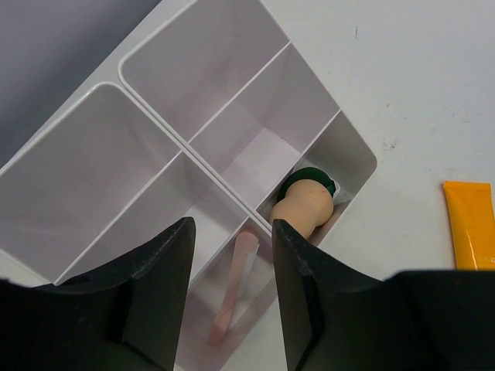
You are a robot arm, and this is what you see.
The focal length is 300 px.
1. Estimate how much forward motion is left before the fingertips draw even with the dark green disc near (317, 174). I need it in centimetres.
8.4 centimetres
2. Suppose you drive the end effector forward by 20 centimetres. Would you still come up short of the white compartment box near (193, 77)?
no
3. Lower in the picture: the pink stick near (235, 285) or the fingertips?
the pink stick near (235, 285)
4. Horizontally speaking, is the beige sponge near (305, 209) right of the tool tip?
yes
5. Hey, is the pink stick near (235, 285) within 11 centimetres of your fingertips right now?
yes
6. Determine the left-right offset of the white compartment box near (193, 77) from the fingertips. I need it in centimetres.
left: 3.0 centimetres
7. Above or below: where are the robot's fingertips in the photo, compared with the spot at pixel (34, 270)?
above
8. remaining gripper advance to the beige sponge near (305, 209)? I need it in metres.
0.042 metres
